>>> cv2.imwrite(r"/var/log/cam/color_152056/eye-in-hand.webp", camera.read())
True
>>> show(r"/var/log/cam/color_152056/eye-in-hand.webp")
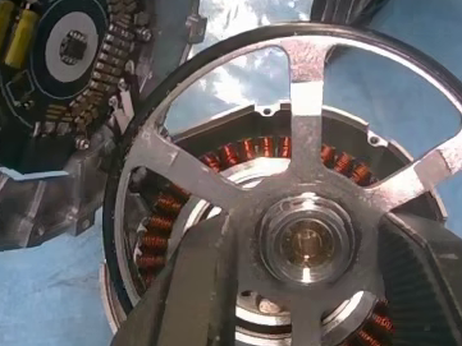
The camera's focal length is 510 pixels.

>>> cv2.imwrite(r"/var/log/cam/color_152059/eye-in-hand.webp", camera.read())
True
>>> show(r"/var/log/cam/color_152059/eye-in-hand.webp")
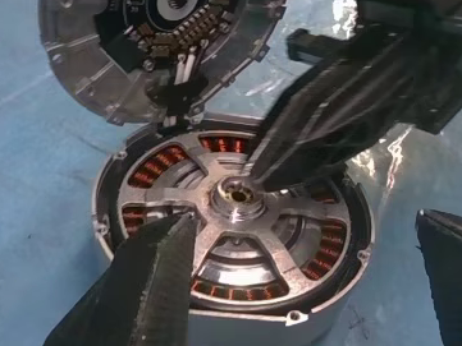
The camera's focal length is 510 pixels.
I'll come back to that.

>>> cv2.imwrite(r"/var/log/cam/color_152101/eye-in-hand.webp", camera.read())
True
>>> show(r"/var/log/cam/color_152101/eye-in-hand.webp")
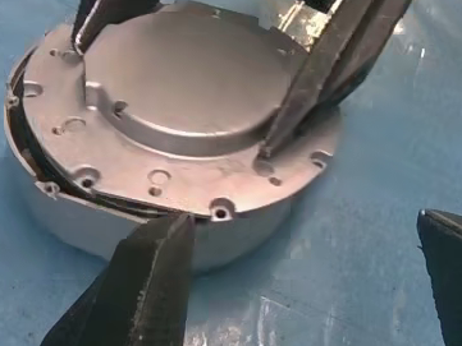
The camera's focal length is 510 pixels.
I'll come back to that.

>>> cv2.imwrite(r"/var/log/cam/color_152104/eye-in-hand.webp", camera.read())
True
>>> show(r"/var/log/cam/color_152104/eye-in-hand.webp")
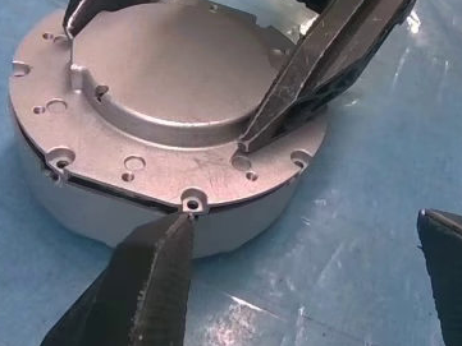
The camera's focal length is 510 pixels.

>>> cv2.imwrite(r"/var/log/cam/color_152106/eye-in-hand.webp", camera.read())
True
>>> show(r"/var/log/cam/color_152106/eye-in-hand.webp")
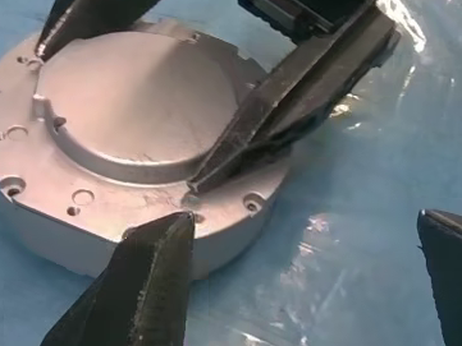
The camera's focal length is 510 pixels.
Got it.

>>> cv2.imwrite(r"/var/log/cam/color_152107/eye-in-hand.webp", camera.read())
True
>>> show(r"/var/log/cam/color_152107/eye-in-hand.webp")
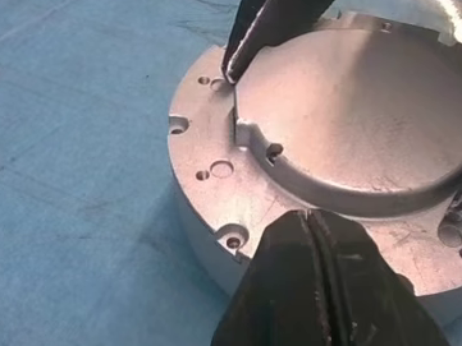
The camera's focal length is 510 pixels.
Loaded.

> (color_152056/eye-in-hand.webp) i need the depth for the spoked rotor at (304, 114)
Close to 0.093 m.
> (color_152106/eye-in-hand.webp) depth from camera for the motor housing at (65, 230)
Somewhere near 0.130 m.
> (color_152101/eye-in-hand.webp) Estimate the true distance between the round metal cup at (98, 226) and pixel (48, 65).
approx 0.052 m
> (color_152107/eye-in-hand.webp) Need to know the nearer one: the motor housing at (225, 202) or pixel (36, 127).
The motor housing at (225, 202) is closer.
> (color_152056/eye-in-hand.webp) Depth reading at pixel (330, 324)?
Roughly 0.106 m from the viewpoint.
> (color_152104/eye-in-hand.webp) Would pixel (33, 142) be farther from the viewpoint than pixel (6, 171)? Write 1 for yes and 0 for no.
0
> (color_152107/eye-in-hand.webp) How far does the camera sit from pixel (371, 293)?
The depth is 0.067 m.
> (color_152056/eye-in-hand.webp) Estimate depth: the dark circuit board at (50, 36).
That's 0.101 m.
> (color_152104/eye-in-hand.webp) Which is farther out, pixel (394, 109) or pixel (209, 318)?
Pixel (394, 109), I'd say.
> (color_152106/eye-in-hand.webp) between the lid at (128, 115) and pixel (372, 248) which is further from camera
Pixel (372, 248), by depth.
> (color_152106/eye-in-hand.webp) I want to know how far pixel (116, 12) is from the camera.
The camera is 0.164 m from pixel (116, 12).
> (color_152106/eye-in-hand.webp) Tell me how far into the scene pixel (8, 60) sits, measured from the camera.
It's roughly 0.156 m from the lens.
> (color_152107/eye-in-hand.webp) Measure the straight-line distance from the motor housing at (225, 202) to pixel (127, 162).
Somewhere around 0.060 m.
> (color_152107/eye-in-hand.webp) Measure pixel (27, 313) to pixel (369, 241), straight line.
Roughly 0.096 m.
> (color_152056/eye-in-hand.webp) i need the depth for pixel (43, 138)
About 0.107 m from the camera.
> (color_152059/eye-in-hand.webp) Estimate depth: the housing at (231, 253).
About 0.153 m from the camera.
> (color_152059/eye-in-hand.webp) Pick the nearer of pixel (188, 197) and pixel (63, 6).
It's pixel (63, 6).
